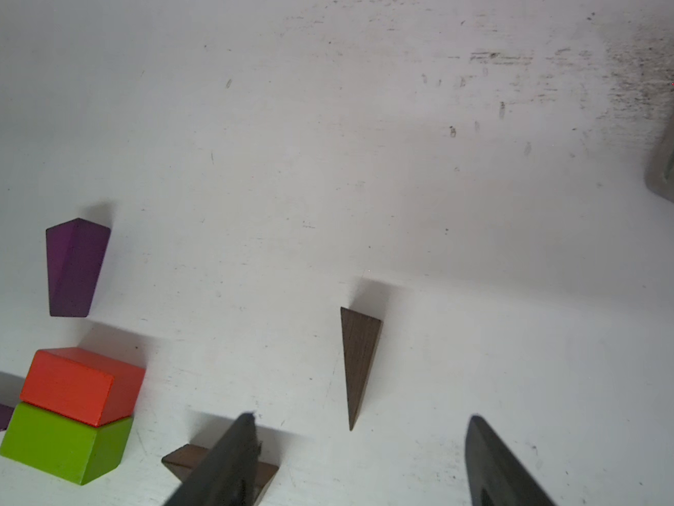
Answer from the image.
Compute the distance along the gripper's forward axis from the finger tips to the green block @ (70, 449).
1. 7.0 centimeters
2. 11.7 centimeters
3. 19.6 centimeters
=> 1
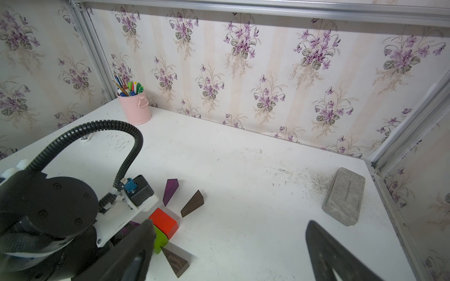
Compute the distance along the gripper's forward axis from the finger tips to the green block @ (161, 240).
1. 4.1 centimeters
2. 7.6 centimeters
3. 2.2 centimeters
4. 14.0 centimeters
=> 4
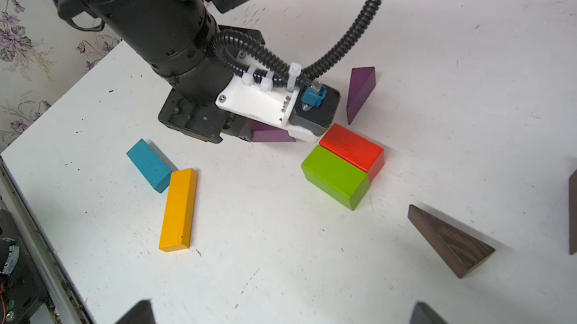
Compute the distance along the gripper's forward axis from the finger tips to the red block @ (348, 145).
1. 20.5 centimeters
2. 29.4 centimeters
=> 1
